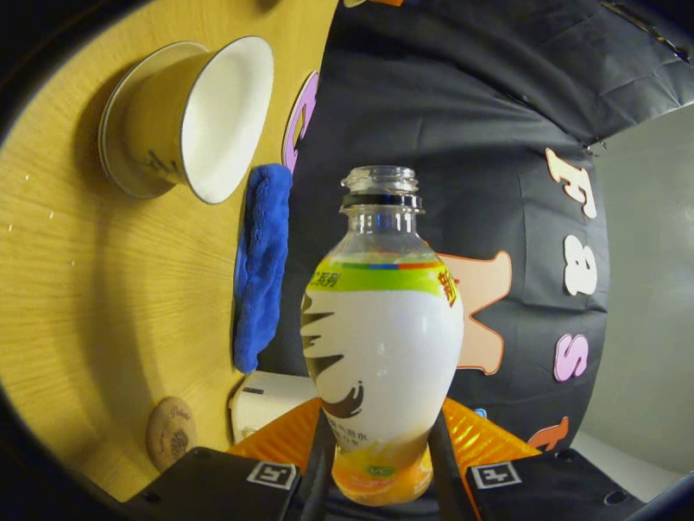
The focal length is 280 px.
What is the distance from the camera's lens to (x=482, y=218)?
0.763 meters

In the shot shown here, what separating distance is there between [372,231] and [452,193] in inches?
30.94

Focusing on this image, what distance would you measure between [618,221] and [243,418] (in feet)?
5.644

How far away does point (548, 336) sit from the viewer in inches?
27.97

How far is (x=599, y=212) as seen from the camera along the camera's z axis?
2.879 ft

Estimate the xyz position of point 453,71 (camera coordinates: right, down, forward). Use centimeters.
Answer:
(34.9, -79.7, 73.5)

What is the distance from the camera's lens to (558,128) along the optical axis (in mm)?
845

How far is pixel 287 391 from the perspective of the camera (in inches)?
15.84

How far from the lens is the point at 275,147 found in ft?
1.709

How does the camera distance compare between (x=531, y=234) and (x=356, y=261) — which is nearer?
(x=356, y=261)

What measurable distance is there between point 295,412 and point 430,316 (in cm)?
8.3

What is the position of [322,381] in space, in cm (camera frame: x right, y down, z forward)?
(-1.0, 4.7, 8.7)

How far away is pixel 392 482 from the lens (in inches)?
3.56

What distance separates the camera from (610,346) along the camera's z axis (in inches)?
35.51

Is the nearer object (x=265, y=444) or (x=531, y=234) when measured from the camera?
(x=265, y=444)

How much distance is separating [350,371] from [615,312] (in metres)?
1.622

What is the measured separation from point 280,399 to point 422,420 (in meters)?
0.347

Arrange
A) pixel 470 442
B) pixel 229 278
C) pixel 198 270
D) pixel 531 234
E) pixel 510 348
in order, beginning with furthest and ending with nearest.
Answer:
1. pixel 531 234
2. pixel 510 348
3. pixel 229 278
4. pixel 198 270
5. pixel 470 442

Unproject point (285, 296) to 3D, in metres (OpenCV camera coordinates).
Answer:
(-0.158, 0.102, 0.686)

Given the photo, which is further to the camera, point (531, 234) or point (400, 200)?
point (531, 234)

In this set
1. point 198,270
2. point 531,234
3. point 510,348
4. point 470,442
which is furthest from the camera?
point 531,234

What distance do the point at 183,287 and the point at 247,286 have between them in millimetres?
167

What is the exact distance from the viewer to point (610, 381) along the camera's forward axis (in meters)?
0.858
